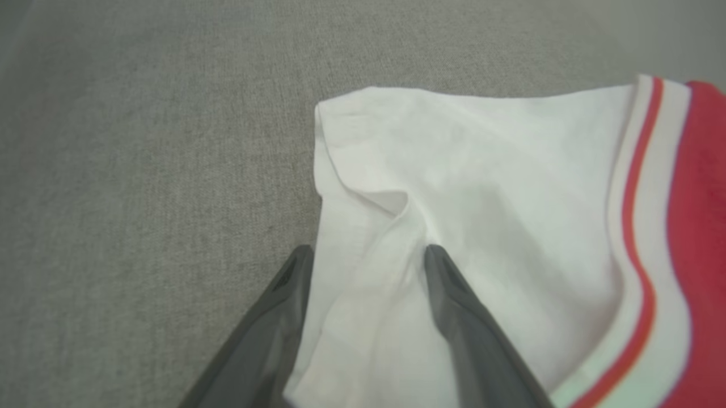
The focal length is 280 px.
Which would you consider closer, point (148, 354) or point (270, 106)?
point (148, 354)

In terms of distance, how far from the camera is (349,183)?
0.111 m

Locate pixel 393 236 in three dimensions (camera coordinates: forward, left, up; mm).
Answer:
(100, -11, -3)

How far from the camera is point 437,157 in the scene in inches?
4.60

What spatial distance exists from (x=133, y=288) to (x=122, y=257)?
0.043 feet

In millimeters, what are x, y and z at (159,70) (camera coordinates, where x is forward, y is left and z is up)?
(132, 98, 76)

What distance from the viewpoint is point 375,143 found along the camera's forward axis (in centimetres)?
11.9

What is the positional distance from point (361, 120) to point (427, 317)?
0.086 metres

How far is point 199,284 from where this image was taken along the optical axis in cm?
9.2

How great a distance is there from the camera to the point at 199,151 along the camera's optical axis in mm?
113

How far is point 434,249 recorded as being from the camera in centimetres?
9.6

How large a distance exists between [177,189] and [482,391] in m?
0.118

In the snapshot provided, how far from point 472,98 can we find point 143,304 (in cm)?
15.9

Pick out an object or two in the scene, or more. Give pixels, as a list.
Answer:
- white cloth [481,187]

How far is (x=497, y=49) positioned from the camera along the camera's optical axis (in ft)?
0.537

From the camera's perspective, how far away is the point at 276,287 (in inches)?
3.26

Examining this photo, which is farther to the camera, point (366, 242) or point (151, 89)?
point (151, 89)
